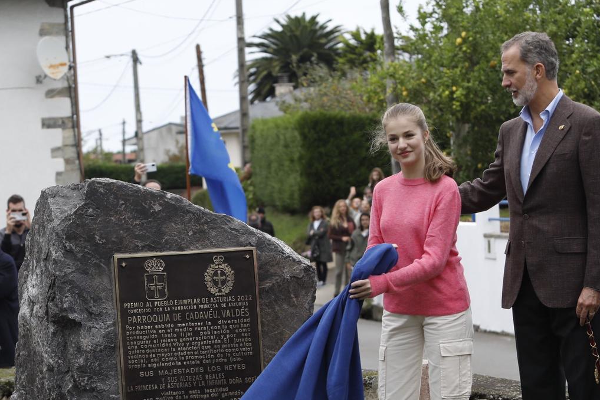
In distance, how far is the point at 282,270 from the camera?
6.98 meters

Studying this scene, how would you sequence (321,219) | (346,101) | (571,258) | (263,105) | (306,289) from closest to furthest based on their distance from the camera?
1. (571,258)
2. (306,289)
3. (321,219)
4. (346,101)
5. (263,105)

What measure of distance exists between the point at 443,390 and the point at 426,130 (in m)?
1.22

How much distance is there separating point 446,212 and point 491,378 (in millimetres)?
3592

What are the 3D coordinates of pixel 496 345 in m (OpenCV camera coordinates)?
(2.55, 1.90, 16.60)

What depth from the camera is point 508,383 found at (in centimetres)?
902

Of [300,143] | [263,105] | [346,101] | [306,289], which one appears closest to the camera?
[306,289]

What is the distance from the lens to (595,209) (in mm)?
5692

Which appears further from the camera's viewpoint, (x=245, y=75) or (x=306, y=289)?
(x=245, y=75)

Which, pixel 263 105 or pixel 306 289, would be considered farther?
pixel 263 105

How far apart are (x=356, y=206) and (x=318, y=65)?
30.6 m

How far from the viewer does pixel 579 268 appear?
5.73 meters

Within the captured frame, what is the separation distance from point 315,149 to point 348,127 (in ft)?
3.75

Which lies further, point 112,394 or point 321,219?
point 321,219

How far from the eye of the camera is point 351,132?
36098mm

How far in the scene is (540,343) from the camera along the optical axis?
19.4 feet

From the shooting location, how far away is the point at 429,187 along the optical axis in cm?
598

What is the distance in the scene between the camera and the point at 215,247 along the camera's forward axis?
6.84m

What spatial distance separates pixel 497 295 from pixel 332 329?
12.6m

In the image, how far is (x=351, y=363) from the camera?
18.9 ft

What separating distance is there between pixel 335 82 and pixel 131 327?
38.9m

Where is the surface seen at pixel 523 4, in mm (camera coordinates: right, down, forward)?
(4158, -3643, 24184)

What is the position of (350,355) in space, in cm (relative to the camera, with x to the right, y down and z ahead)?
(23, 71, 577)
